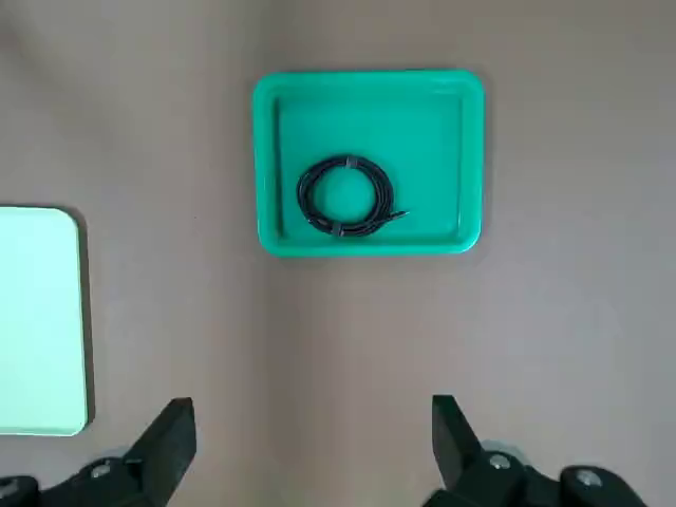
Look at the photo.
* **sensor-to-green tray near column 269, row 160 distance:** 608 mm
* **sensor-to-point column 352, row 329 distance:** 662 mm
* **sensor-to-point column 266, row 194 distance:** 611 mm
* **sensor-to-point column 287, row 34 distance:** 598 mm
